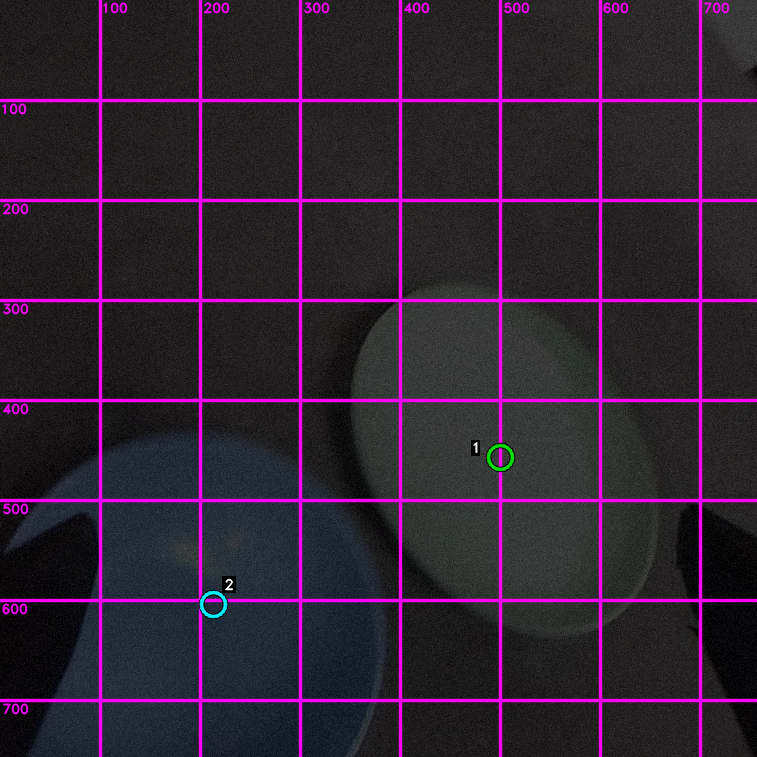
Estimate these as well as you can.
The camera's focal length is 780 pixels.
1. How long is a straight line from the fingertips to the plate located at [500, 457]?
around 12.8 in
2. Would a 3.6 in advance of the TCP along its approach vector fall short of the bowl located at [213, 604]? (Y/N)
Y
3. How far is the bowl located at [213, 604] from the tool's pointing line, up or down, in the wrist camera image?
down: 5.6 in
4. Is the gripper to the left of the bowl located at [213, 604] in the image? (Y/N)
N
